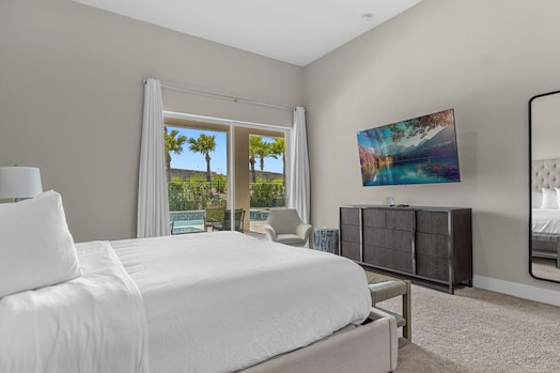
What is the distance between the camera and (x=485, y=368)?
1854 mm

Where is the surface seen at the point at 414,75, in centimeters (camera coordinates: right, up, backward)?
(171, 141, -413)

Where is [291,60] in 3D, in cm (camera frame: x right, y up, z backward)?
(20, 219, -572)

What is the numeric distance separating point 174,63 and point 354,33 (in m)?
2.63

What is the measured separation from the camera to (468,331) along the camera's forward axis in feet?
7.72

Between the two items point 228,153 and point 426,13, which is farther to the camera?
point 228,153

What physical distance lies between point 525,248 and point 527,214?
339 mm

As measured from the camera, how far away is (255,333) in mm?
1329

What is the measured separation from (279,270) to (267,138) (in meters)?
4.30

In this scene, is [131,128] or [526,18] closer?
[526,18]

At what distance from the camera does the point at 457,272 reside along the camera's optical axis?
3309 millimetres

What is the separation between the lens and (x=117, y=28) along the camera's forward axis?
427 centimetres

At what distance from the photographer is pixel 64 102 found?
3926mm

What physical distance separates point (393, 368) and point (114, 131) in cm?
406

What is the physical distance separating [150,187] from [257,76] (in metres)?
2.53

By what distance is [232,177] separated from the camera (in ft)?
17.1

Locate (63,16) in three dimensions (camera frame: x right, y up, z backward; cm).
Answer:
(-256, 200, -396)

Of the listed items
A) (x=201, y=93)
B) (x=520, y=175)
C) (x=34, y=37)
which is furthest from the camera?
(x=201, y=93)

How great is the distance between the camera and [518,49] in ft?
10.4

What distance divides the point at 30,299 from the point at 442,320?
2.76 metres

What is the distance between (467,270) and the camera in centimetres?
341

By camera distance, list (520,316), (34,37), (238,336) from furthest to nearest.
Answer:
(34,37) > (520,316) > (238,336)

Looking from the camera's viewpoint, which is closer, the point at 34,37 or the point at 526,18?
the point at 526,18
